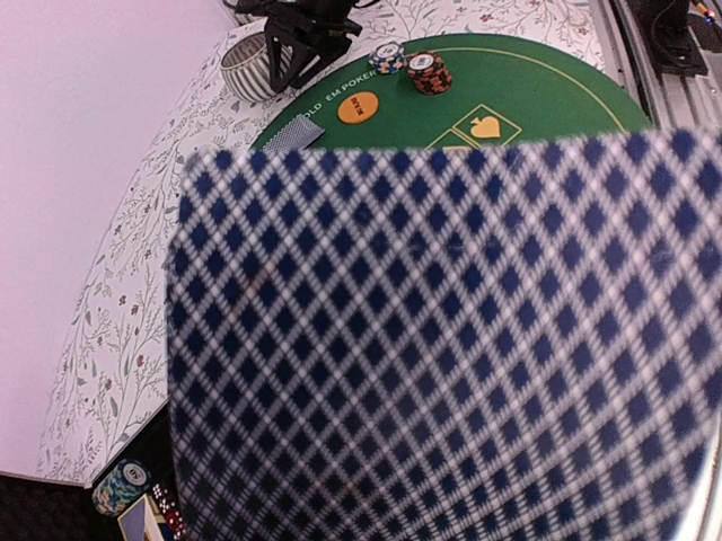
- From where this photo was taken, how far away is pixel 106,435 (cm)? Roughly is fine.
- Approximately 38 cm.
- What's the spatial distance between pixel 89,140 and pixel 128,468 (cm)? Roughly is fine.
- Estimated: 50 cm.
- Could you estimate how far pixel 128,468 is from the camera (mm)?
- Approximately 310 mm.
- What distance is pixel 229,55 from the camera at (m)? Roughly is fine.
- It's about 0.47 m away.
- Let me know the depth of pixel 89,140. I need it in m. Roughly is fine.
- I'd estimate 0.50 m.
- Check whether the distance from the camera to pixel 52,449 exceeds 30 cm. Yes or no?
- Yes.
